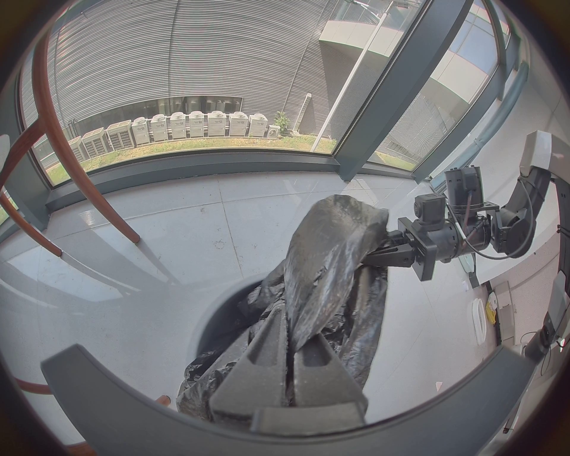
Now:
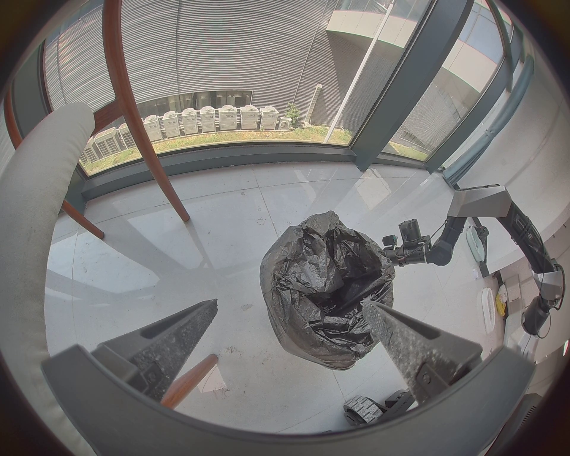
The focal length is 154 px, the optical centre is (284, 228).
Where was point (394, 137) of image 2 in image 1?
[381, 147]
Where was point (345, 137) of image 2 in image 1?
[332, 147]
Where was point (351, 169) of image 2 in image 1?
[334, 179]
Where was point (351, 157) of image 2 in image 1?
[334, 166]
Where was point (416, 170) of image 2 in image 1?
[403, 180]
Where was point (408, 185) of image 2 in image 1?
[395, 197]
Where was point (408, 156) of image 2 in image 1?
[395, 166]
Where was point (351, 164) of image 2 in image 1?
[334, 174]
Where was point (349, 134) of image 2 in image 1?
[335, 143]
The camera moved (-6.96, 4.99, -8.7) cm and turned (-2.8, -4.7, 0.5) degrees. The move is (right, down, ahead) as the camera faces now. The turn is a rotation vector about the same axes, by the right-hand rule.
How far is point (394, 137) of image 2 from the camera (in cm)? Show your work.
Same point in image 1: (381, 147)
Lens distortion: too large to triangulate
Depth ≈ 90.9 cm
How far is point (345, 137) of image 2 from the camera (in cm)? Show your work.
Same point in image 1: (332, 147)
Lens distortion: too large to triangulate
Depth ≈ 80.6 cm
